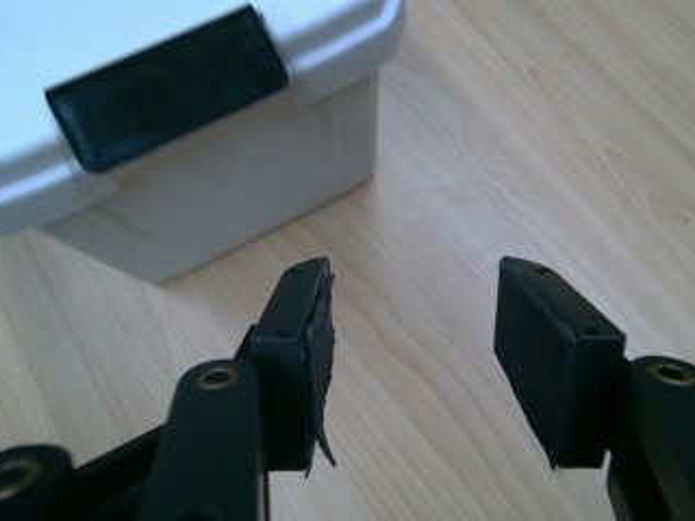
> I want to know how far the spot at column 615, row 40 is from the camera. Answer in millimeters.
It's roughly 309 mm from the lens.
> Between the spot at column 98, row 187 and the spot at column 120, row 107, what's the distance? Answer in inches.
That's roughly 1.4 in.
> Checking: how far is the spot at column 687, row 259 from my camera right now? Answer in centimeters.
Estimated at 25.8 cm.
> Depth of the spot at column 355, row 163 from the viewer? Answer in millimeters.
255 mm.
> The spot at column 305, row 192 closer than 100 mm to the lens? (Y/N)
N
